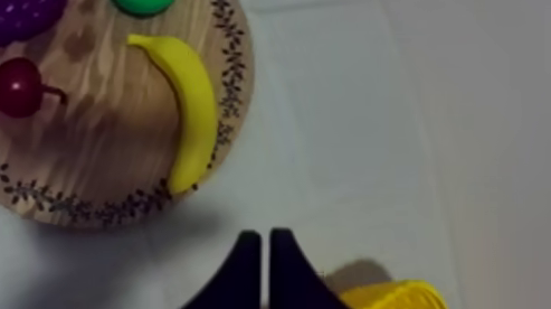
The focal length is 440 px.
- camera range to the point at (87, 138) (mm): 342
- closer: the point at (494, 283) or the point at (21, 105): point at (21, 105)
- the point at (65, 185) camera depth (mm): 325
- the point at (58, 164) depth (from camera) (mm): 326
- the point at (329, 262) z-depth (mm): 442
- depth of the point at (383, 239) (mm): 479
